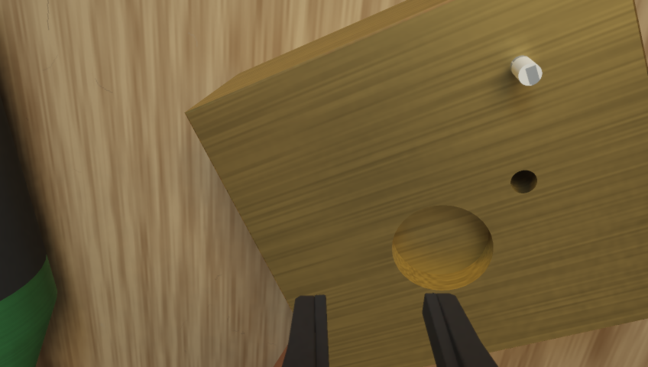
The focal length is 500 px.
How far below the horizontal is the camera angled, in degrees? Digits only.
64
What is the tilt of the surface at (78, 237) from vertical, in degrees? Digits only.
90
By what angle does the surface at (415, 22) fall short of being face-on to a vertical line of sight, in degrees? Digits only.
0
